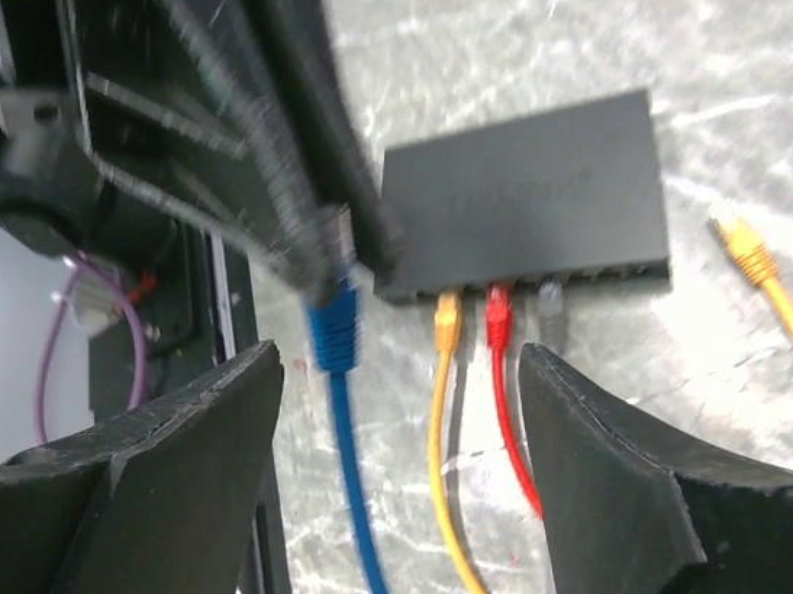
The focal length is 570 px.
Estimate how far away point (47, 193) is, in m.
0.342
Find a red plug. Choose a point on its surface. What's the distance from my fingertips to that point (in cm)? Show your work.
Where the fingertips would meet: at (397, 356), depth ≈ 14.9 cm
Red plug: at (499, 313), depth ≈ 30.1 cm
Ahead = object depth − fingertip depth = 30.1 − 14.9 = 15.2 cm
Right of the fingertips ≈ 4.8 cm
Down from the fingertips ≈ -0.4 cm
Total distance = √(ahead² + right² + down²) = √(15.2² + 4.8² + (-0.4)²) = 15.9 cm
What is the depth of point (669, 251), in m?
0.271
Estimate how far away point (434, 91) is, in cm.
39.8
